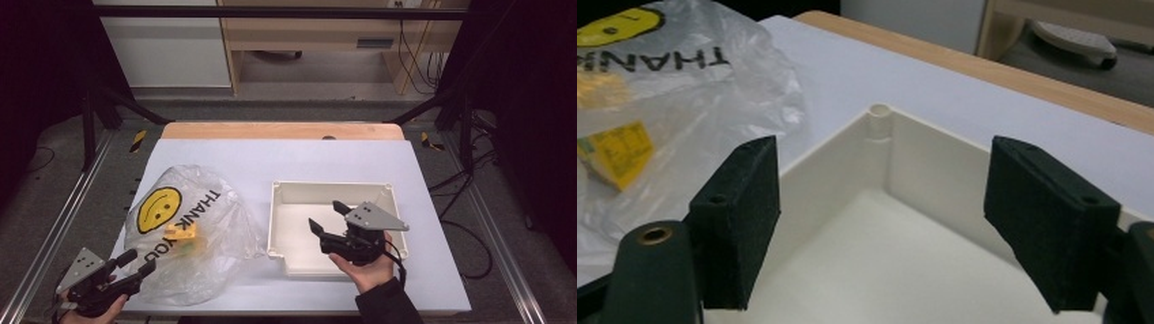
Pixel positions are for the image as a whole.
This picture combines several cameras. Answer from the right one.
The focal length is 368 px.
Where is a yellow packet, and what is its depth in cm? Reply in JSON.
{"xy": [618, 154], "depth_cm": 30.5}
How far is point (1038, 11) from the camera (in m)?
1.331
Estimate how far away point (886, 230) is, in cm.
29.2
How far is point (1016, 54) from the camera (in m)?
1.771
